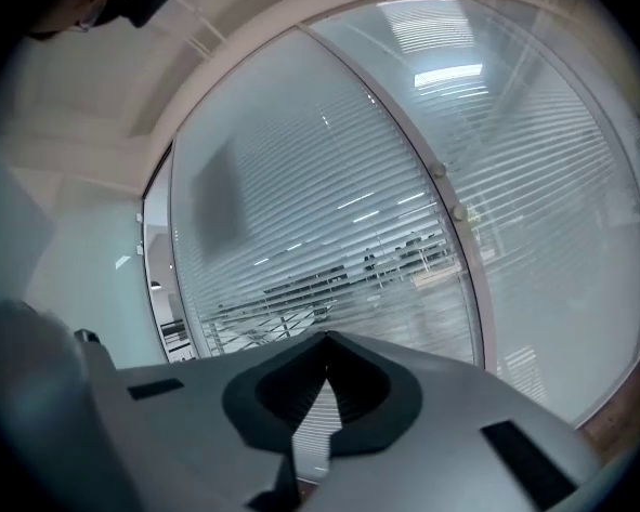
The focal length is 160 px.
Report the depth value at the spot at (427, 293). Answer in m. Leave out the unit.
0.311
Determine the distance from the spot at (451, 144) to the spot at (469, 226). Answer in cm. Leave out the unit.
20.0
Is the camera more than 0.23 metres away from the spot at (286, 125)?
yep
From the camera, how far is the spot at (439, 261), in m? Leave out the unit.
0.301
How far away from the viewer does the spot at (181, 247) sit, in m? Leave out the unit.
0.703
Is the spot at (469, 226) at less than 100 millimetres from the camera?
nope
